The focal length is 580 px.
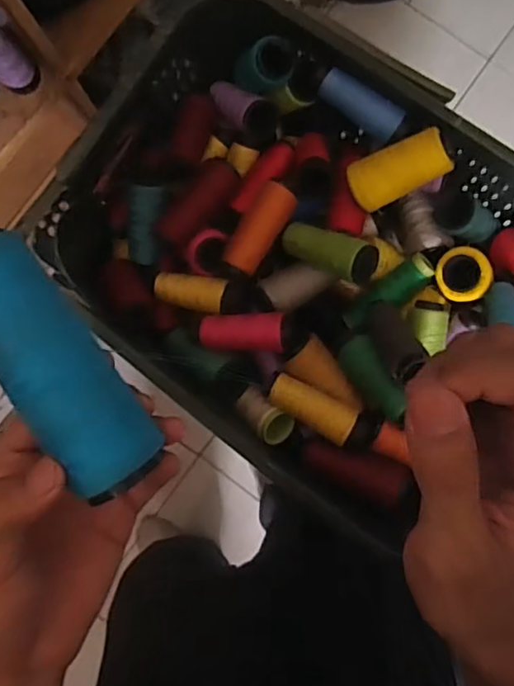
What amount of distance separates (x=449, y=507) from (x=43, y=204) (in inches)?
20.36

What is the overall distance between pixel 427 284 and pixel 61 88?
1.727ft

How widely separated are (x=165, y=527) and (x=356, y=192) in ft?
3.24

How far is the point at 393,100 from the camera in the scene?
590 millimetres

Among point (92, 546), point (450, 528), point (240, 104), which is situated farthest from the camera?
point (240, 104)

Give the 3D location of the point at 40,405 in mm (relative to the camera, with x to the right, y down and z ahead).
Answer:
(-83, 23, 233)

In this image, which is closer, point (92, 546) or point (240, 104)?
point (92, 546)

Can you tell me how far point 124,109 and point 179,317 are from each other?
23.9 cm

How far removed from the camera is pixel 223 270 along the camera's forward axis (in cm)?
63.8

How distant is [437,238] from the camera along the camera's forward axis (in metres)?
0.63

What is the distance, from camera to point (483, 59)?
4.411 feet

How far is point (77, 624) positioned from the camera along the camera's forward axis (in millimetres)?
291

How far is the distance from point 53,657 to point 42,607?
31 mm

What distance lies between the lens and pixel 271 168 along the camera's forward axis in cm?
67.4

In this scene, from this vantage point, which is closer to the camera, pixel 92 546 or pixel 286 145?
pixel 92 546

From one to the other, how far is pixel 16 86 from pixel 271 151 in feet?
1.07

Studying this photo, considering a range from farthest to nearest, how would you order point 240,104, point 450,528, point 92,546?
point 240,104, point 92,546, point 450,528

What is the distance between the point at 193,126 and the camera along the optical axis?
0.65 metres

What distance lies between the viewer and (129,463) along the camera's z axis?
0.789ft

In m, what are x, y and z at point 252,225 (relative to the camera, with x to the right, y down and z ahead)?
(-0.003, -0.129, 0.628)

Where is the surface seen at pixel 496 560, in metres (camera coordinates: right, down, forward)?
(0.078, 0.070, 0.184)

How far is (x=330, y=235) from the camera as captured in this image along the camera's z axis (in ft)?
1.98
